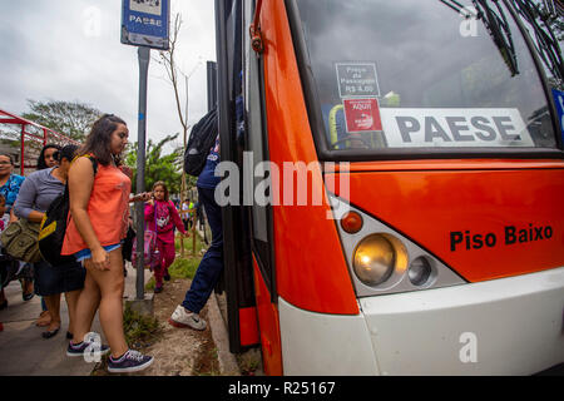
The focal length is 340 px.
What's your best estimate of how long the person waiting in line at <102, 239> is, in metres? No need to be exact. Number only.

1.5

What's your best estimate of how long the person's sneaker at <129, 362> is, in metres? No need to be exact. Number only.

0.3

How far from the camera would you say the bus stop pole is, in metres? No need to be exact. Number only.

2.7

